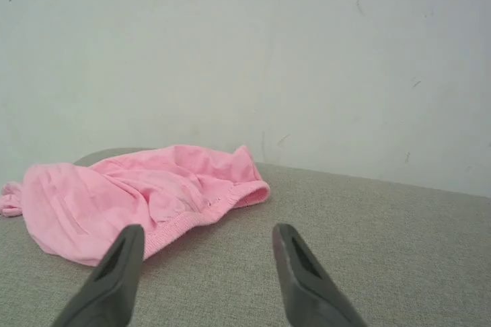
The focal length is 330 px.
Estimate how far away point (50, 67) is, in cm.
69.6
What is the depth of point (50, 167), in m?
0.376
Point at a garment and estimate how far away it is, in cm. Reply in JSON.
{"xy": [134, 198], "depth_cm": 34.9}
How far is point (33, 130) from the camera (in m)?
0.794
